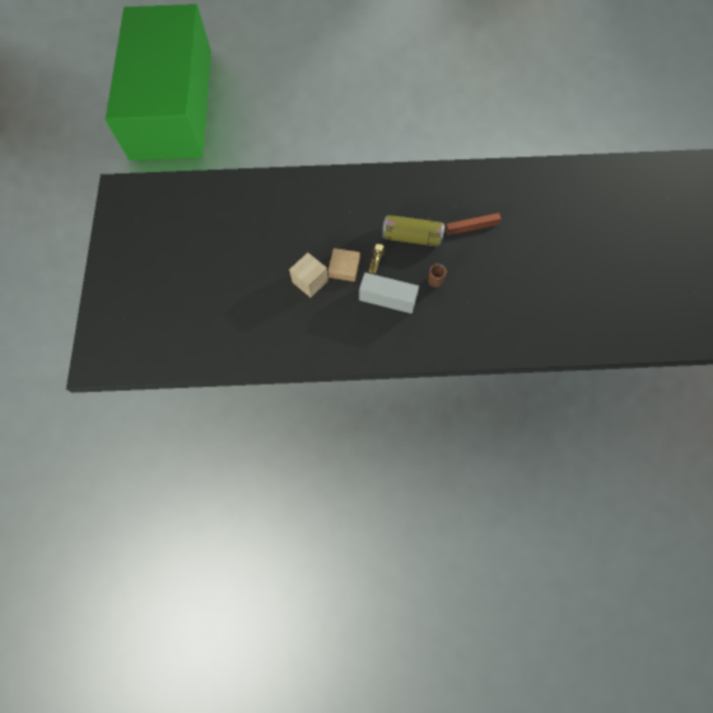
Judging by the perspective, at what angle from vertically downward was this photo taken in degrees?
21
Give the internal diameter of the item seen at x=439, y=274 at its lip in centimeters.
3.2
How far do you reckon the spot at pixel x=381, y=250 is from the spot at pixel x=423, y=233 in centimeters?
10.0
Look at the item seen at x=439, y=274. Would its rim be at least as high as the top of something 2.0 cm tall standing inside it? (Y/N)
Y
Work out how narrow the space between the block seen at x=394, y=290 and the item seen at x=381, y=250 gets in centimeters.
2.2
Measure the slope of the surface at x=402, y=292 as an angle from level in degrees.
2
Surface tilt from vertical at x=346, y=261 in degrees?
90
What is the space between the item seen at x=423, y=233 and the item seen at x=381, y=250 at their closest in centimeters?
2.1
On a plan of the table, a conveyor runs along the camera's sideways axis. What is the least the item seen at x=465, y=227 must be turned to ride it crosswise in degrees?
78
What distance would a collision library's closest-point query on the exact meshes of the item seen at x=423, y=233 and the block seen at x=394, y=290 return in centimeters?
11.5
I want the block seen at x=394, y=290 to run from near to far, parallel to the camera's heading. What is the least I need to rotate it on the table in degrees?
73
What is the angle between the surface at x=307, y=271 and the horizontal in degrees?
1
